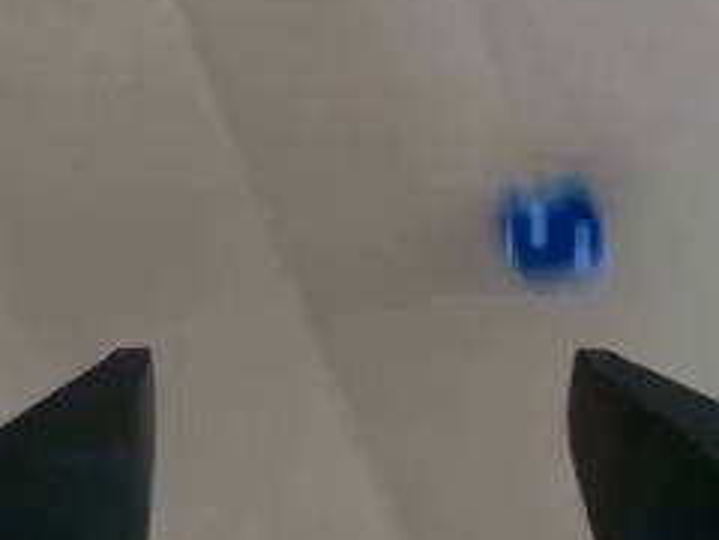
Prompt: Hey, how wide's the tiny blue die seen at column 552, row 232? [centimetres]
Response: ~1.8 cm.

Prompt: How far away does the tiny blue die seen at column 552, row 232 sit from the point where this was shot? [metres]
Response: ~0.164 m.

